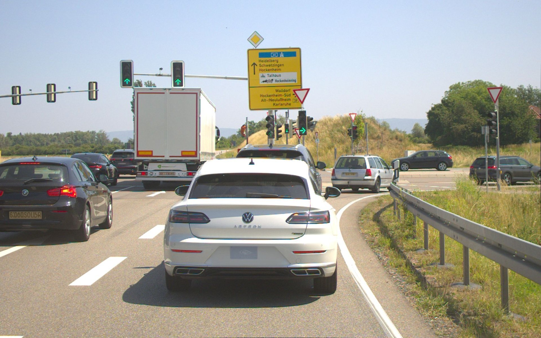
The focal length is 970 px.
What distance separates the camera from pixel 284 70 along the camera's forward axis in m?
47.4

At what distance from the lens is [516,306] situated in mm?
9954

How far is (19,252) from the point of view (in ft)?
47.8

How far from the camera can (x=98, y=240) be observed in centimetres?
1654

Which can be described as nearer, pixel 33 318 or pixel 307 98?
pixel 33 318

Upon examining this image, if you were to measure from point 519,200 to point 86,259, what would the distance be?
25174 millimetres

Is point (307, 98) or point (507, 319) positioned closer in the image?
point (507, 319)

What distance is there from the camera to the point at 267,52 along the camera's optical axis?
47322 mm

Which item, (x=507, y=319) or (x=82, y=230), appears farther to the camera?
(x=82, y=230)

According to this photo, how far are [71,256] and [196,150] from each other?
2304 centimetres

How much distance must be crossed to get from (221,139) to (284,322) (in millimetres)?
28951

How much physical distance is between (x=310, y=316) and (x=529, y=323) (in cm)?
200

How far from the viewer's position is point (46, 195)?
15.1 metres

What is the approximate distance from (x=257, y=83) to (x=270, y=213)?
38309mm

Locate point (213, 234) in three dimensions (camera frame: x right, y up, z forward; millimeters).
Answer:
(-532, -659, 9282)

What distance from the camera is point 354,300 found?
10.0 meters

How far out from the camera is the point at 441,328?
8546mm

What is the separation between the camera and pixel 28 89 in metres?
69.8

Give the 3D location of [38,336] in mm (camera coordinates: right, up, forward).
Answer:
(-1896, -1401, 7962)

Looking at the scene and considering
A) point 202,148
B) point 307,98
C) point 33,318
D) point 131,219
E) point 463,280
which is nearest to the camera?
point 33,318

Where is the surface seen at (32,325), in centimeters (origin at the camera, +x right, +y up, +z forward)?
(-209, -141, 854)

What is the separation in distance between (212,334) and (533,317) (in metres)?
3.26

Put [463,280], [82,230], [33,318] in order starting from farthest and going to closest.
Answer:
[82,230] → [463,280] → [33,318]
